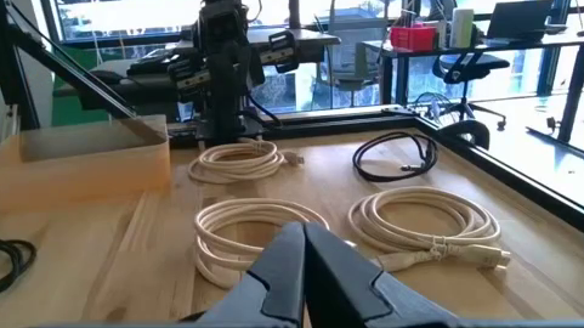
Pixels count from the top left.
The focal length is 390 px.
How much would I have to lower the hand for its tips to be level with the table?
18.7 cm

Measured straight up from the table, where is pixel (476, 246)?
2.1 cm

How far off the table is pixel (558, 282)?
0.0 cm

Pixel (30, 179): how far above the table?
4.1 cm

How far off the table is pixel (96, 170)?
4.0 cm

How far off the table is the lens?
24.9 cm

